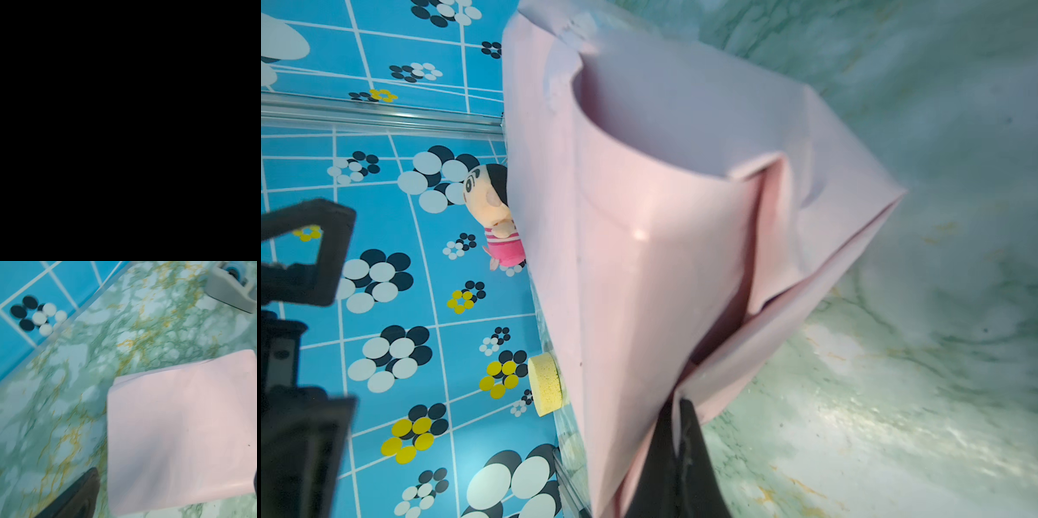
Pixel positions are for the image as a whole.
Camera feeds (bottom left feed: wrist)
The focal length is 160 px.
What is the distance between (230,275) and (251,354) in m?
0.20

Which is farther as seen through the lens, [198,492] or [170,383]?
[170,383]

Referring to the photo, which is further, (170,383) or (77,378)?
(77,378)

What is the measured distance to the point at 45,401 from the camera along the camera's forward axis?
340 mm

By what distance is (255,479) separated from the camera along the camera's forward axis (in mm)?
76

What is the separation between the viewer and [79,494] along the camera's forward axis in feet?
0.28

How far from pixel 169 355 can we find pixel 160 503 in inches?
8.81

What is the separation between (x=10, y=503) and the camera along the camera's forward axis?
0.959 feet

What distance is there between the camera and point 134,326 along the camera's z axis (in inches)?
13.75

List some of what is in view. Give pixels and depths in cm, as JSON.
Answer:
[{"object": "grey tape dispenser", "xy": [232, 286], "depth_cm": 26.9}]

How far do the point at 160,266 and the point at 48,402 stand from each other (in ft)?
1.26

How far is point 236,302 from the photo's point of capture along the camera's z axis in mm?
284

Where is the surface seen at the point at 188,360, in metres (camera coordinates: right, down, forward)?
(0.113, -0.052, 0.286)

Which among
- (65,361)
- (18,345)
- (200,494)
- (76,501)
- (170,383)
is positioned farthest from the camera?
(18,345)

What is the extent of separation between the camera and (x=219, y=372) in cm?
18.0

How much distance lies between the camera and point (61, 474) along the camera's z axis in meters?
0.28

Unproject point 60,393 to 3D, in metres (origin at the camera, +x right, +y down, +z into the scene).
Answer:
(-0.115, 0.006, 0.338)

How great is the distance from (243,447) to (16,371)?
1.367ft
